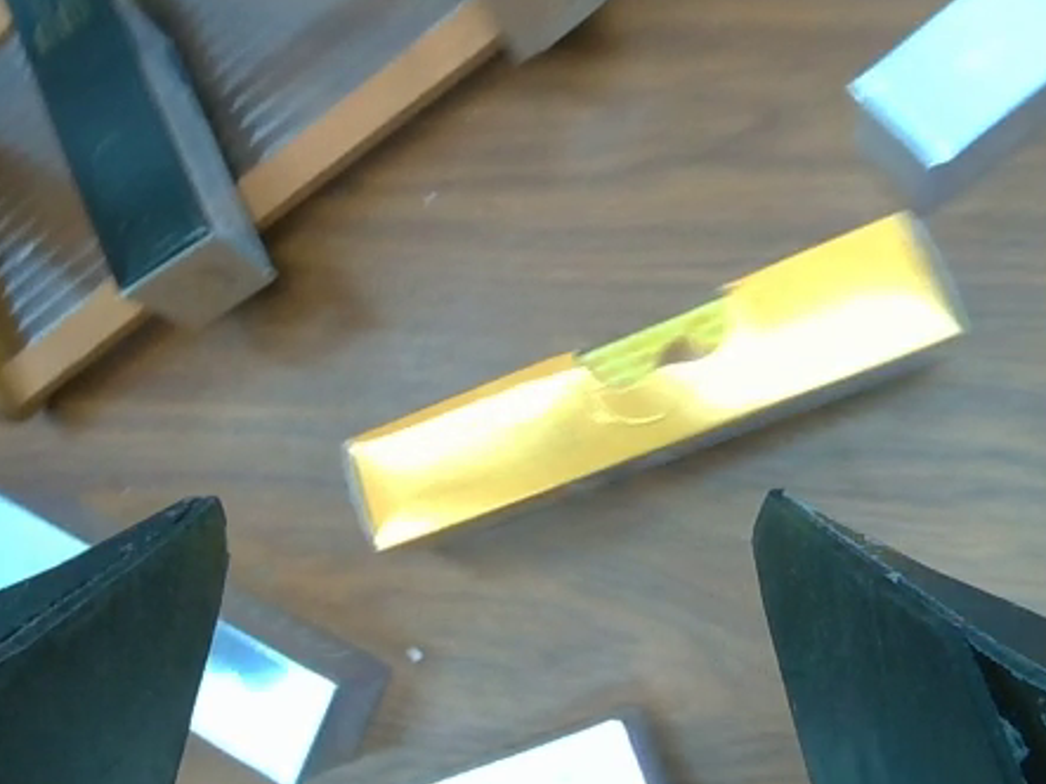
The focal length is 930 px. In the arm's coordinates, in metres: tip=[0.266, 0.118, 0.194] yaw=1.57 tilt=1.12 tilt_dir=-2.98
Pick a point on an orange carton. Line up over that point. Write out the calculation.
Orange carton: at (667, 390)
Where the gripper would land: (660, 565)
Gap right in the image ≈ 0.011 m
Gap up in the image ≈ 0.048 m
Image right, in the arm's axes = (cos(yaw), sin(yaw)) = (cos(1.57), sin(1.57)) = (0.001, 1.000)
Image up, in the arm's axes = (-sin(yaw), cos(yaw)) = (-1.000, 0.001)
Move = gap right × image right + gap up × image up = 0.011 × (0.001, 1.000) + 0.048 × (-1.000, 0.001) = (-0.048, 0.011) m
New position = tip + move = (0.266, 0.118) + (-0.048, 0.011) = (0.218, 0.129) m
Distance to move = √((-0.048)² + 0.011²) = 0.049 m
Lined up before the move (within 0.02 m)? 0.049 ≥ 0.02, so no
